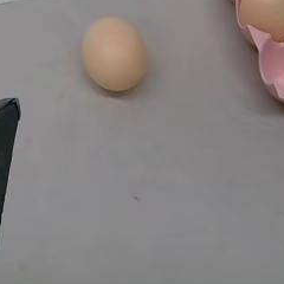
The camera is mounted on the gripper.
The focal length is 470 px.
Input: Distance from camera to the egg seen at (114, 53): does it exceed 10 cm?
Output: Yes
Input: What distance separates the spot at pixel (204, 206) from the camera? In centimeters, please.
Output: 26 cm
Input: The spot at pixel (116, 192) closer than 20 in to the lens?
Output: Yes
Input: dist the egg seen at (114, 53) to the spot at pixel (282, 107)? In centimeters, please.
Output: 11 cm
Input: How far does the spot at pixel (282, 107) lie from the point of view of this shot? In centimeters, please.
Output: 30 cm
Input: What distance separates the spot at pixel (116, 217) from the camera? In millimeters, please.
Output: 249 mm
